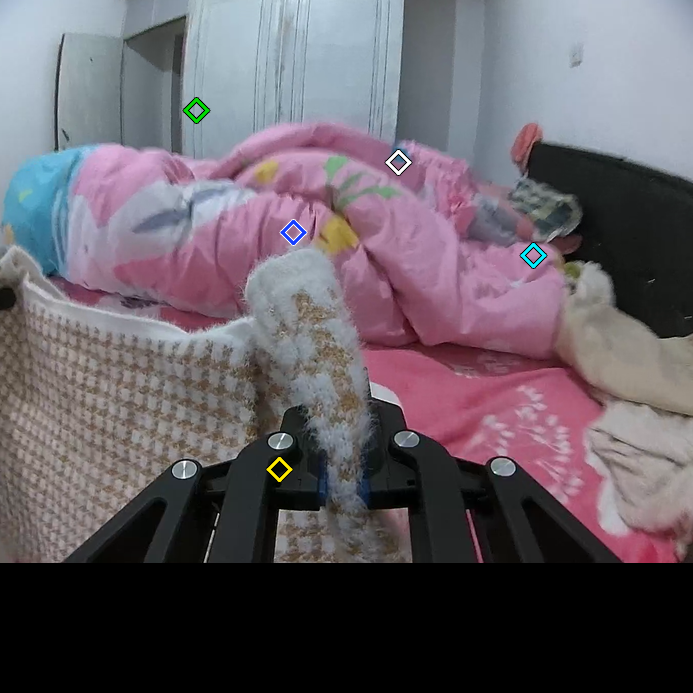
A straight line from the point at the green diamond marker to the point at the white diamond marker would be 2.200 meters long.
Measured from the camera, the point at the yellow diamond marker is 0.069 meters away.
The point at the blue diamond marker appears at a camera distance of 0.445 meters.
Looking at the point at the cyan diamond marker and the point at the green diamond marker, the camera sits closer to the point at the cyan diamond marker.
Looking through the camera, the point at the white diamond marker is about 0.627 meters away.
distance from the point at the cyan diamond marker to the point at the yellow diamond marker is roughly 0.602 meters
